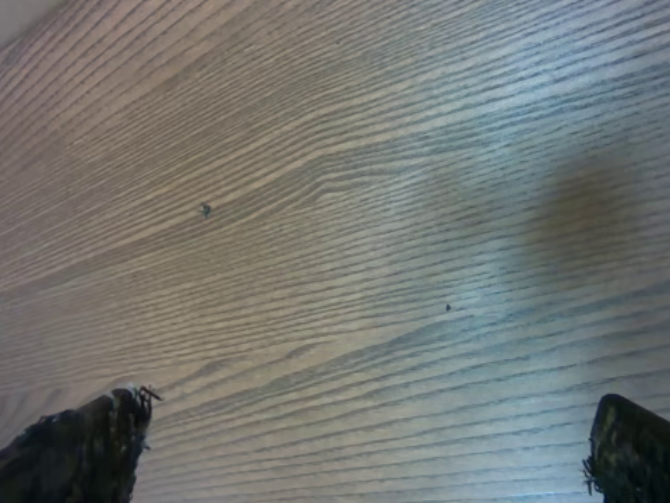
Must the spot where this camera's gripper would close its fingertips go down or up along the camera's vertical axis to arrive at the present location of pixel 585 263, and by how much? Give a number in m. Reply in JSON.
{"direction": "up", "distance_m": 0.029}

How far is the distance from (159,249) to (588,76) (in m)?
0.273

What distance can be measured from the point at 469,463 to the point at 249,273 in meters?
0.169

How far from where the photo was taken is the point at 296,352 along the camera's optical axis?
282 millimetres

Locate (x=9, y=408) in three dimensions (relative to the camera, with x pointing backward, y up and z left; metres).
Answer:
(-0.443, -0.145, 0.299)

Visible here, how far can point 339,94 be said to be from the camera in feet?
0.779

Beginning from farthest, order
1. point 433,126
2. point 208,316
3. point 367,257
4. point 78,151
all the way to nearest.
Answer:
1. point 78,151
2. point 208,316
3. point 367,257
4. point 433,126

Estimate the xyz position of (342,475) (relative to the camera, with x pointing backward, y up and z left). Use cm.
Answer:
(-28.5, -14.1, -0.5)

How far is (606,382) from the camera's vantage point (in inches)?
8.04

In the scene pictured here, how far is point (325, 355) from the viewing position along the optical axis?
0.273 m

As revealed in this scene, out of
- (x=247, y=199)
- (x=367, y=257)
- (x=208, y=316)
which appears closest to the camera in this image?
(x=367, y=257)

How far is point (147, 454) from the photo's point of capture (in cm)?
36.8

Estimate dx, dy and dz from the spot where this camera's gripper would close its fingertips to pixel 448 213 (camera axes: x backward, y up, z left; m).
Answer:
(-0.129, 0.054, -0.049)

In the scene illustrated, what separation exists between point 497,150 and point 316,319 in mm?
139

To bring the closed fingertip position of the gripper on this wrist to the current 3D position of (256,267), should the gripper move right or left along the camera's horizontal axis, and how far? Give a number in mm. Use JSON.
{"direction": "left", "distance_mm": 56}

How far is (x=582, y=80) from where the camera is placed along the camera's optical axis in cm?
18.6

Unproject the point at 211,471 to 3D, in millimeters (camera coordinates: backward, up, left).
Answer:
(-339, -161, 89)

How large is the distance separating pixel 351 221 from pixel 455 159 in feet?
0.215

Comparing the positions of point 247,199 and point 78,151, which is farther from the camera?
point 78,151

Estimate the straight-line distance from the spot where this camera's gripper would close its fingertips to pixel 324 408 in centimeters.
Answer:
19.7

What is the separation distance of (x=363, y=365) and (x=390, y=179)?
0.108 m

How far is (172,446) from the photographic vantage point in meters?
0.352

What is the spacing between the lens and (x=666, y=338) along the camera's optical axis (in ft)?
0.621

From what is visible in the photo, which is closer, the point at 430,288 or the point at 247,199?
the point at 430,288

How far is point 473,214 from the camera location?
21.8cm

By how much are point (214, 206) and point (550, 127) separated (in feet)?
0.647
